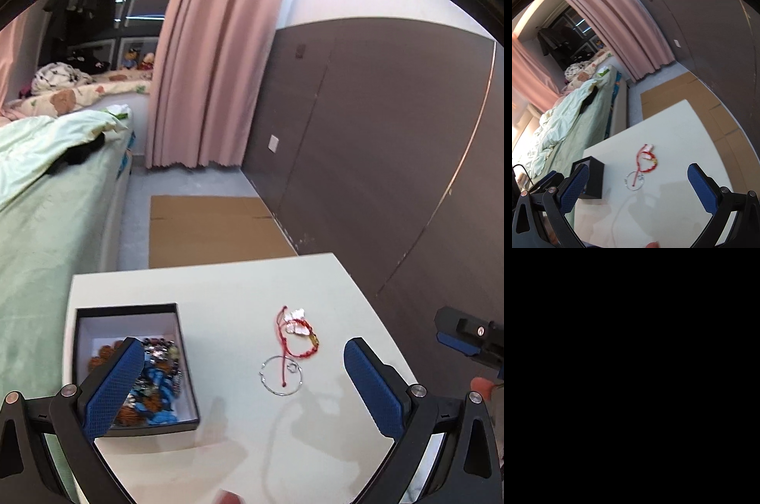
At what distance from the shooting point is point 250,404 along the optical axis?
0.210 m

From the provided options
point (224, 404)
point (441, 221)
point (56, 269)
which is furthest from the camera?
point (441, 221)

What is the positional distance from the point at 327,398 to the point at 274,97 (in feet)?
5.003

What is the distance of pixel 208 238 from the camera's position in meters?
1.102

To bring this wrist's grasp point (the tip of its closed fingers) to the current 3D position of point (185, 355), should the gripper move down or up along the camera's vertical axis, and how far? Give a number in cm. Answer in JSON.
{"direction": "down", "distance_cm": 4.1}

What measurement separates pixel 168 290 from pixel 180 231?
842 mm

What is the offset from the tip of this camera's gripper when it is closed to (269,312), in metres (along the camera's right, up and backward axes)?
(0.029, -0.035, -0.181)

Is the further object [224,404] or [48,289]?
[48,289]

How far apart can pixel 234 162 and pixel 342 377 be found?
1.673 meters

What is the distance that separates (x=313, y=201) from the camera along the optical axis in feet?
3.378

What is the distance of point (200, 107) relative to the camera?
4.191ft

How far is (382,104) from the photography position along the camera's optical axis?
61.3cm

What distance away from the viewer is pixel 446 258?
48.1cm

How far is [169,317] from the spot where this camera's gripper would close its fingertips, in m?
0.126

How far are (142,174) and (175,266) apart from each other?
0.917 meters

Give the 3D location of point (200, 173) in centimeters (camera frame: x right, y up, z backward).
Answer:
(-36.1, 57.0, -163.2)

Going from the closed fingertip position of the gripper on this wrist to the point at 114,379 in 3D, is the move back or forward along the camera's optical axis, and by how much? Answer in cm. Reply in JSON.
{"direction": "back", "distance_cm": 5.8}

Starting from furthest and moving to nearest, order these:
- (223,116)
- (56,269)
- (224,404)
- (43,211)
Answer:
(223,116) > (43,211) > (56,269) > (224,404)

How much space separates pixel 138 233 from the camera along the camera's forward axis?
1.017m

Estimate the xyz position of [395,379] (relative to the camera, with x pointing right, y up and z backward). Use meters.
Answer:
(0.053, -0.045, -0.066)

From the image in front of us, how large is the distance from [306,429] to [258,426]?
0.054 metres

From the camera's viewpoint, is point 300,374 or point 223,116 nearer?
point 300,374

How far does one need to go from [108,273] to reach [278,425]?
0.285 metres

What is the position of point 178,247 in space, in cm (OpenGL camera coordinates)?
(-32.0, 2.4, -100.9)

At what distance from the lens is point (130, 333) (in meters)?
0.222

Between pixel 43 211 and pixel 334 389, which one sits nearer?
pixel 334 389

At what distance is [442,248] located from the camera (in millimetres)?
494
